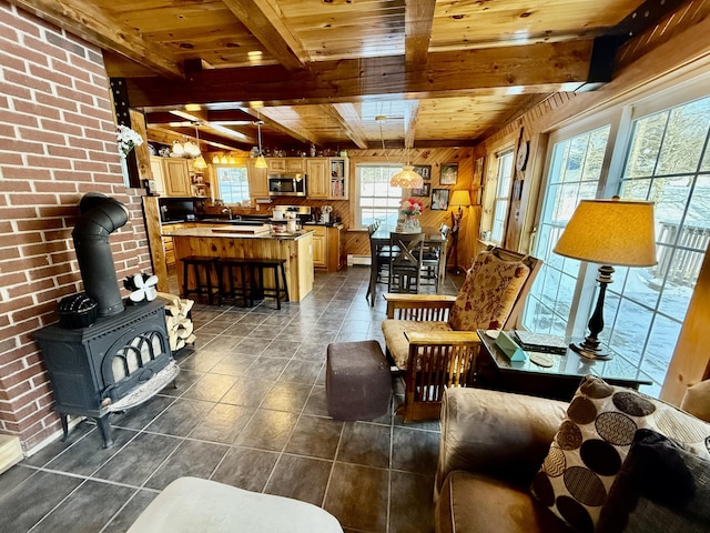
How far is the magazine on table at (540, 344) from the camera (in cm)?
146.6
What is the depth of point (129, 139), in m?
2.07
